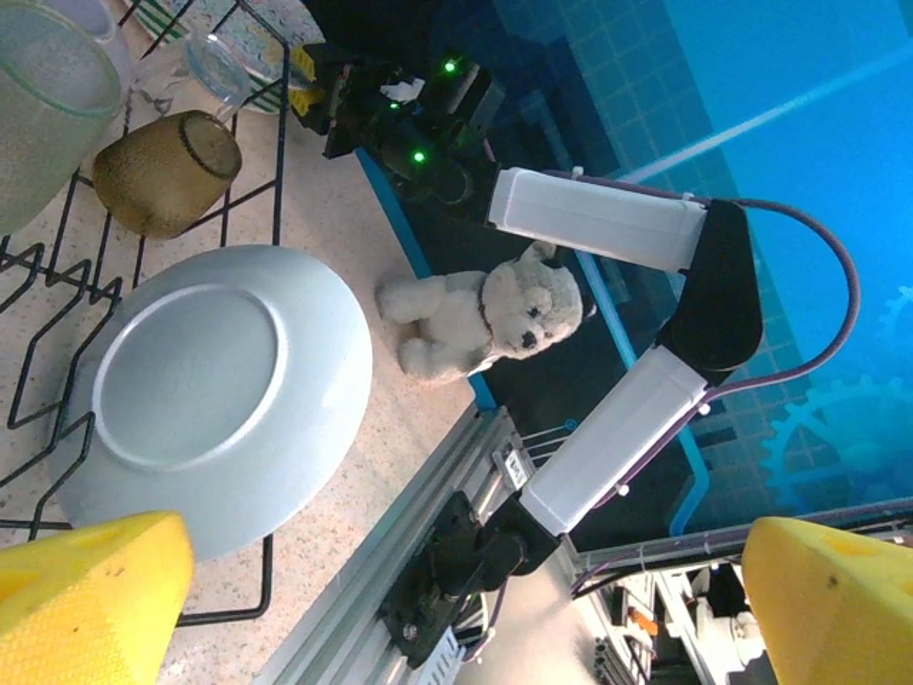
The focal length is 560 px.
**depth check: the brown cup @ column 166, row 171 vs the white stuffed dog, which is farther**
the white stuffed dog

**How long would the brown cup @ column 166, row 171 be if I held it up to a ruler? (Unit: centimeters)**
9.7 centimetres

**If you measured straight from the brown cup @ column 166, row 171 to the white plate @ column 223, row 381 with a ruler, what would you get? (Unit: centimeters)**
16.2 centimetres

